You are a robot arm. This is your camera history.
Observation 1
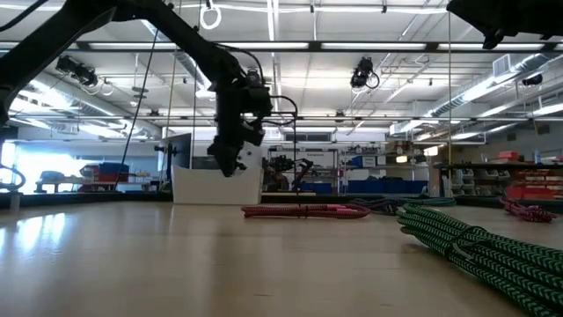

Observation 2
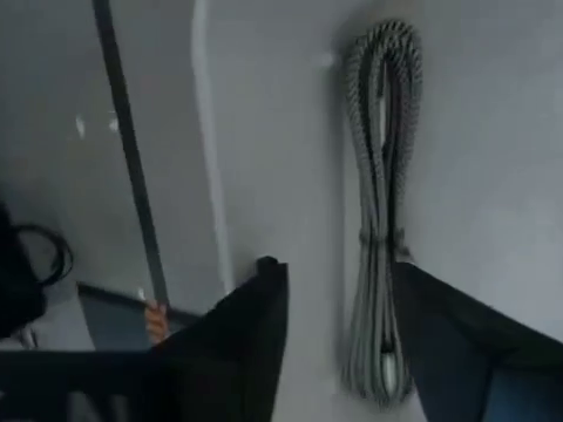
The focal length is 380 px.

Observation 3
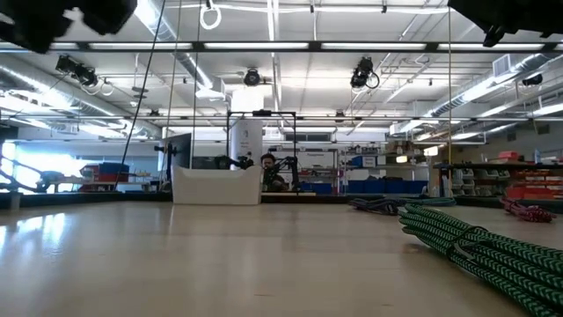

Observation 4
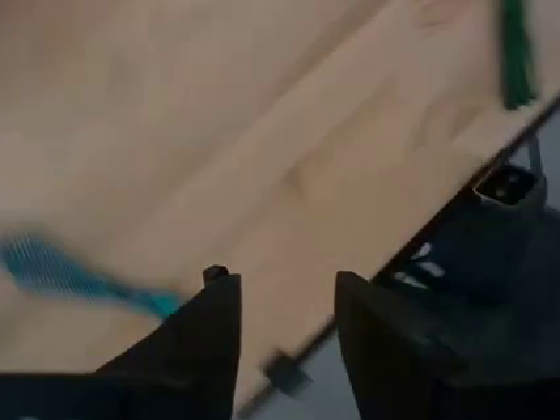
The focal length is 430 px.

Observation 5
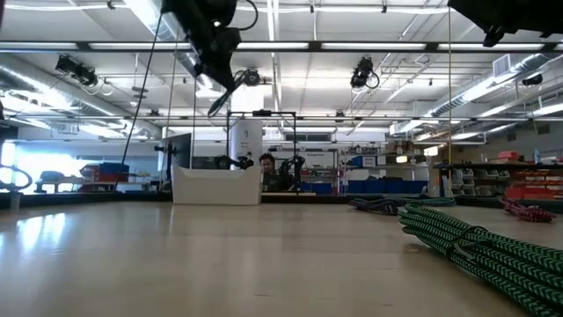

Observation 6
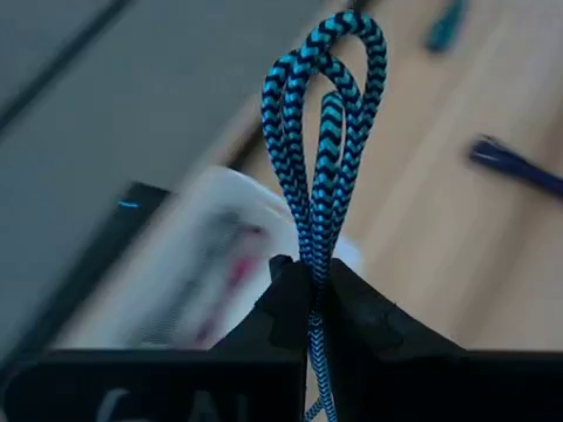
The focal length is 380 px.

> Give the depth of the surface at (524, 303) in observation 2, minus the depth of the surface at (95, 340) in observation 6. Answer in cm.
-13.3 cm.
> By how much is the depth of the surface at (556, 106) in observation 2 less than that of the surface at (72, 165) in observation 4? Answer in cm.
12.3 cm.
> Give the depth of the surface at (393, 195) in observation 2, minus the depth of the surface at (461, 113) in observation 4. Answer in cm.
-26.5 cm.
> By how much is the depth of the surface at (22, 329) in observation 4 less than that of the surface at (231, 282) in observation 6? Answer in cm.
9.2 cm.
